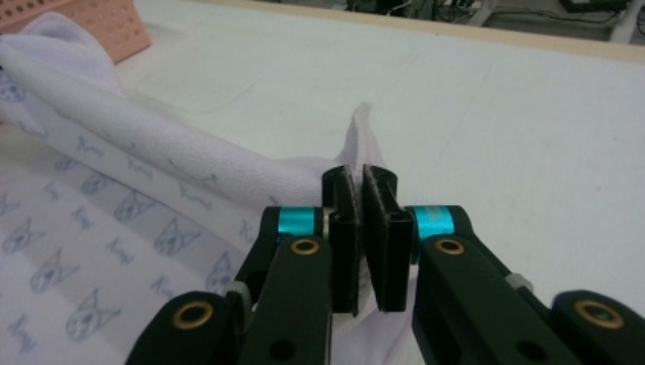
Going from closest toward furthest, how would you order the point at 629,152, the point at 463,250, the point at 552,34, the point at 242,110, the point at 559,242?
the point at 463,250 < the point at 559,242 < the point at 629,152 < the point at 242,110 < the point at 552,34

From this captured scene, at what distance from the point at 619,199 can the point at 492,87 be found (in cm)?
13.2

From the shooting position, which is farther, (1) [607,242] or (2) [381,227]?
(1) [607,242]

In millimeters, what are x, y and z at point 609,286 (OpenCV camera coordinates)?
(145, 52, 165)

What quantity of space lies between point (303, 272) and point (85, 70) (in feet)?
0.872

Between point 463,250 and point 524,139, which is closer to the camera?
point 463,250

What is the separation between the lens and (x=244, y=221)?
18.7cm

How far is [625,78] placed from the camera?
0.886 ft

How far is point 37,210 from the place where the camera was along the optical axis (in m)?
0.261

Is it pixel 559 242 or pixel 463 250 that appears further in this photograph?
pixel 559 242

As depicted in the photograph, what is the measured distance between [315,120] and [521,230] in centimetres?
17.4

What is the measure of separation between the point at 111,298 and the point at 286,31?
0.362 m

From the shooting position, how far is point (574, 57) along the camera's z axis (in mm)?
299

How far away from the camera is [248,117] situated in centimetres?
30.5

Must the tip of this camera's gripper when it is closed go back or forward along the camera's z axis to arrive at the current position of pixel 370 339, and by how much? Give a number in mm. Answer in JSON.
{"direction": "forward", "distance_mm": 48}

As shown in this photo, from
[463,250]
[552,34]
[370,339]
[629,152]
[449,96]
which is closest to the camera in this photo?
[463,250]

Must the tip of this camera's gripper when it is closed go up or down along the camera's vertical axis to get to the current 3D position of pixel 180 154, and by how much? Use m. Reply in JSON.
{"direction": "up", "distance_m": 0.024}

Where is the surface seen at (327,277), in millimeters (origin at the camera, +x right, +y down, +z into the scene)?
(1, 17, 61)

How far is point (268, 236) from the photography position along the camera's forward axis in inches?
3.26

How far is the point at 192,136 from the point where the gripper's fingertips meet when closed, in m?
0.104

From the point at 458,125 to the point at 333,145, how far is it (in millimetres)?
99

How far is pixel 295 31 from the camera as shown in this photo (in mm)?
422

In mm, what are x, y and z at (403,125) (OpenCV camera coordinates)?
(66, -47, 266)

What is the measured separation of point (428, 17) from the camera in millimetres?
1571

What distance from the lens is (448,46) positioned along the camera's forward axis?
34.2 centimetres

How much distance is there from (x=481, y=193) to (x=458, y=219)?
0.146 metres

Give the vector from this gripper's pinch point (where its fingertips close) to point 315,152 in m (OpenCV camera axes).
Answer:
(-0.013, -0.032, 0.147)
